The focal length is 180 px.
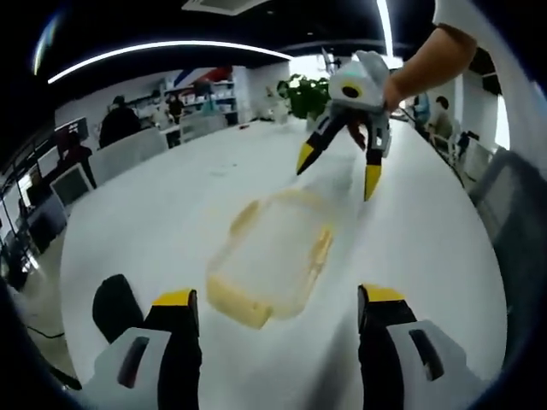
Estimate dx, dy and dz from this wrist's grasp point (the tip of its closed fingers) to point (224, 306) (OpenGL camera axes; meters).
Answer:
(-0.046, -0.041, -0.017)

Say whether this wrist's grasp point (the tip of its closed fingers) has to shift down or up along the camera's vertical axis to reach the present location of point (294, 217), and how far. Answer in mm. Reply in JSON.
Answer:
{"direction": "up", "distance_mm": 34}

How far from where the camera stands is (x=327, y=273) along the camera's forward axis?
0.167 m

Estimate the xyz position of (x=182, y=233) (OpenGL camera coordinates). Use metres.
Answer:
(-0.136, -0.040, -0.230)

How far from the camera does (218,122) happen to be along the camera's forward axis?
8.123 ft

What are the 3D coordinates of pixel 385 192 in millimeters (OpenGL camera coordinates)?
(193, 23, -286)

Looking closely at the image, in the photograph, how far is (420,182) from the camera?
313 millimetres

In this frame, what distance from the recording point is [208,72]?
13.126ft

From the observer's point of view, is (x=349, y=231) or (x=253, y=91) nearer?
(x=349, y=231)

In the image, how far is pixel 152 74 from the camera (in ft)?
9.496

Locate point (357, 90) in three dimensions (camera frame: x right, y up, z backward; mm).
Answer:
(100, 145, -178)

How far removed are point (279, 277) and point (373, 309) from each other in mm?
107

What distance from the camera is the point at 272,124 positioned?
3.351 ft

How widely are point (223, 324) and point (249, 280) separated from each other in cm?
5.2

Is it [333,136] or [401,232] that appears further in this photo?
[333,136]

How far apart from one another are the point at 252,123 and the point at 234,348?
1.239 meters

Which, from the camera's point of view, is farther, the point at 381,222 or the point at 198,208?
the point at 198,208

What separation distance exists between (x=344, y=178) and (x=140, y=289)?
0.380m

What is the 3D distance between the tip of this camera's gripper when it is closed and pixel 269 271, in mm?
54

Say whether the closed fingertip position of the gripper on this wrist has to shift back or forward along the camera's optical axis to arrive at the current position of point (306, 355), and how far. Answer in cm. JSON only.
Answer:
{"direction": "back", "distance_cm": 2.3}

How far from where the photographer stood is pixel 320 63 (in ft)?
13.226

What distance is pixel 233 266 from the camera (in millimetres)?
182

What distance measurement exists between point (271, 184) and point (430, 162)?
51.8 centimetres

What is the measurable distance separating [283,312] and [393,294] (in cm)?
9.2

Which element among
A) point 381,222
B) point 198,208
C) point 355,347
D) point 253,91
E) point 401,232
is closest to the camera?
point 355,347

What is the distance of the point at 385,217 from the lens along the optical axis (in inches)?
9.08

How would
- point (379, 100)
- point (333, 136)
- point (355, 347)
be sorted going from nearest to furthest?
1. point (355, 347)
2. point (379, 100)
3. point (333, 136)
